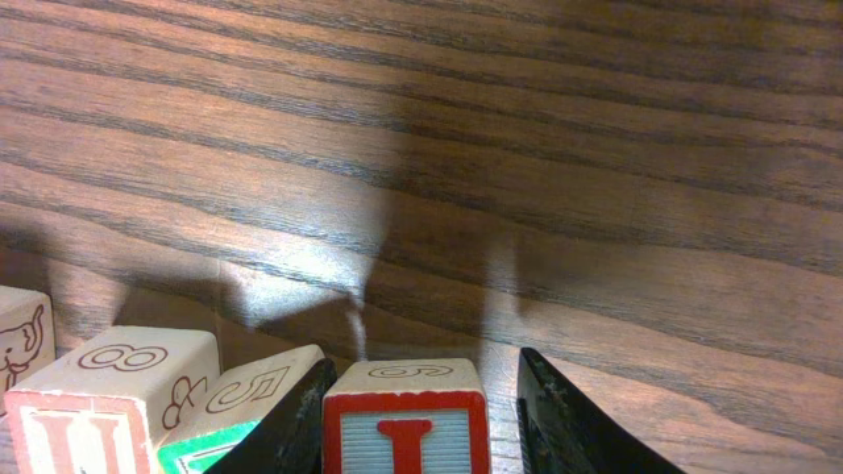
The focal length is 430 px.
> When the wrist drifts right in the image from above the block near (405, 415), is it going away from or toward the cube near (28, 336)?
A. away from
B. toward
A
> Would it be accurate to say the cube near (28, 336) is farther from the camera than the block near (405, 415)?
A. no
B. yes
B
> To push the cube near (28, 336) toward the block near (405, 415), should I put my hand on the left or right side of the cube near (28, 336), as seen from the camera?
A. right
B. left
B
